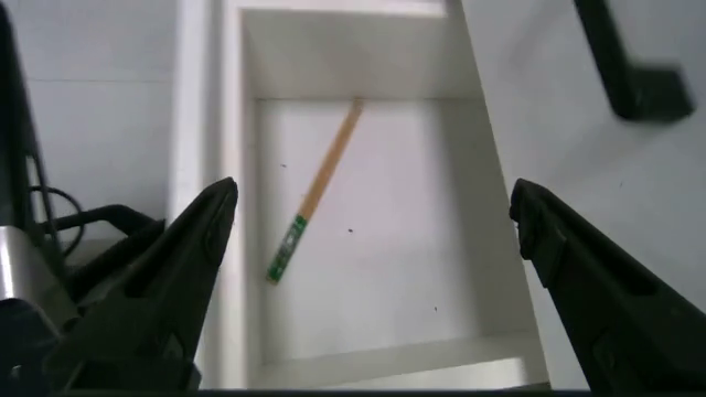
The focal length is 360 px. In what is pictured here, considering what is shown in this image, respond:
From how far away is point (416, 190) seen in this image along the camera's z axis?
0.411 metres

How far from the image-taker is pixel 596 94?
172 millimetres

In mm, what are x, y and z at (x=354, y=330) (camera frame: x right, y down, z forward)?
(5, 129, 356)

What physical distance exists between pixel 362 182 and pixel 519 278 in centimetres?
20.5

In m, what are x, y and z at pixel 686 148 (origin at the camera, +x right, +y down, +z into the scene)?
(0.129, -0.020, 0.134)

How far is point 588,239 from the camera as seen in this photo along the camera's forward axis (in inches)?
3.50

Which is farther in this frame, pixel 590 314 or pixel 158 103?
pixel 158 103

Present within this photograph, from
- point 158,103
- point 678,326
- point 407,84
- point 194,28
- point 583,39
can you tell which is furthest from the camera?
point 158,103

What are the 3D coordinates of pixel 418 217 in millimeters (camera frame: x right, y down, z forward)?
(77, 19, 401)

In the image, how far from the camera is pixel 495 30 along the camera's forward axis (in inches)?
9.79

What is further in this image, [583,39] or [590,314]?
[583,39]

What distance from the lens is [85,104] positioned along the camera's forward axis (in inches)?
31.99

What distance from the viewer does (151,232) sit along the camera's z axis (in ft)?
1.670

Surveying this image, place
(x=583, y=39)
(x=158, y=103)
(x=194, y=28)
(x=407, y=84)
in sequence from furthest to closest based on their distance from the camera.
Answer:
(x=158, y=103) > (x=407, y=84) > (x=194, y=28) > (x=583, y=39)

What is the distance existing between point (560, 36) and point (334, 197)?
0.844ft

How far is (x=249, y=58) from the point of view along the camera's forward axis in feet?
1.162

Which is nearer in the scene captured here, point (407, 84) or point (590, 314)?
point (590, 314)

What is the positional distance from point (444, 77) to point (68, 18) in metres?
0.981

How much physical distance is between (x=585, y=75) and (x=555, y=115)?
27mm

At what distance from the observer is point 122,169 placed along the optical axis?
776 millimetres

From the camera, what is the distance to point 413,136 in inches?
16.98

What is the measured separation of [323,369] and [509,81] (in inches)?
10.36

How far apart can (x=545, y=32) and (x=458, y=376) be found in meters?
0.218
